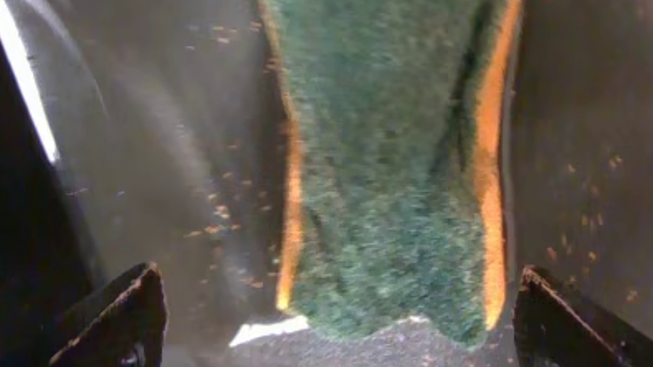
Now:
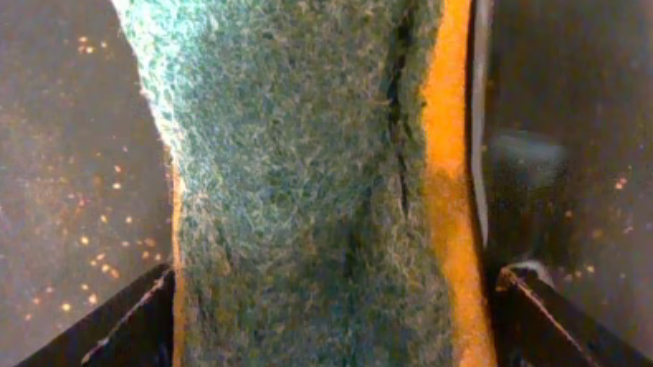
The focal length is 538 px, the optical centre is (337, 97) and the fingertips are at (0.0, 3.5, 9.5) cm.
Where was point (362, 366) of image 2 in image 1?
[423, 270]
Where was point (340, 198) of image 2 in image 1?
[421, 161]
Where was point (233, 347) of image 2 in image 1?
[343, 254]
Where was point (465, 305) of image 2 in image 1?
[493, 235]
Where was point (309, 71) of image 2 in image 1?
[410, 82]
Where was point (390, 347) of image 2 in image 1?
[444, 259]
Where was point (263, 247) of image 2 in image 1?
[370, 190]
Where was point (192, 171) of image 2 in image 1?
[319, 137]
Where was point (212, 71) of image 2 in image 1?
[344, 77]
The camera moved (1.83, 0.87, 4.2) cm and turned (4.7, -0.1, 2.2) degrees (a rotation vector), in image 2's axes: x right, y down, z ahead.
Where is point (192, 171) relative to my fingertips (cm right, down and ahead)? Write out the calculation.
In image 1: (319, 137)
Lens distortion: small
Without the rotation = (319, 137) rotated by (-4.7, 0.1, -2.2) degrees = (322, 182)
Parallax in x = 322 - 192 = 130 px
Pixels from centre = 322 - 337 = -15 px
Depth = (focal length × move right - pixels from centre × move ahead) / parallax = (538 × 1.83 - (-15) × 4.2) / 130 = (984.54 - (-63)) / 130 = 1047.54 / 130 = 8.1 cm
Right of the camera = (x - centre x) × depth / focal length = (192 - 337) × 8.1 / 538 = -2.2 cm
Down from the camera = (y - centre y) × depth / focal length = (171 - 97) × 8.1 / 538 = 1.1 cm
From the fingertips = (right, down, depth) - fingertips = (-2.2, 1.1, 8.1) - (0.0, 3.5, 9.5) = (-2.2, -2.4, -1.4) cm
Between the fingers? no
